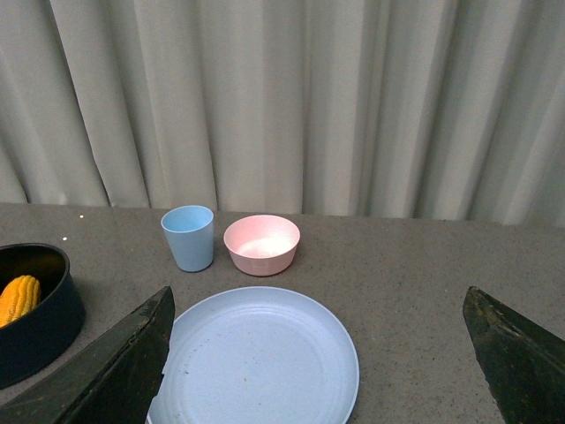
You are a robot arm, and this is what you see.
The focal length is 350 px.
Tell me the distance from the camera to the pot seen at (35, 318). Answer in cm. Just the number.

37

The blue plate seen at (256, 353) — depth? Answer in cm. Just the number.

41

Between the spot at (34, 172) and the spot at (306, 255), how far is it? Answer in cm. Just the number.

58

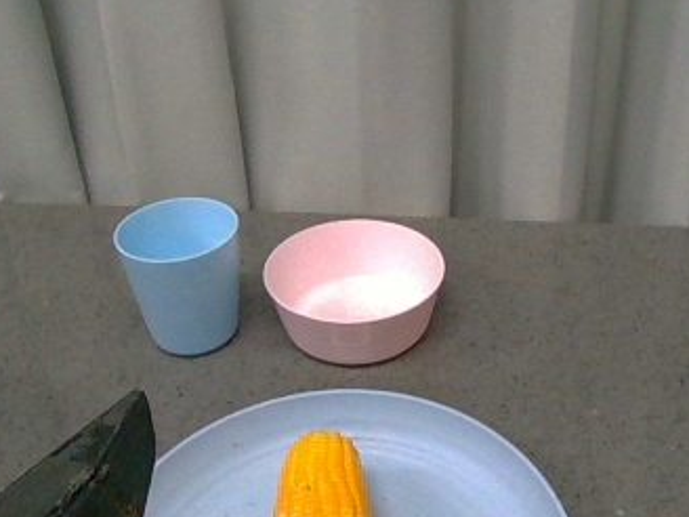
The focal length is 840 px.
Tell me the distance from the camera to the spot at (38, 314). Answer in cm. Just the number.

61

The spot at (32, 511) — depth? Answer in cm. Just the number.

8

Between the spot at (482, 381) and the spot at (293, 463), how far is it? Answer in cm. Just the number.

16

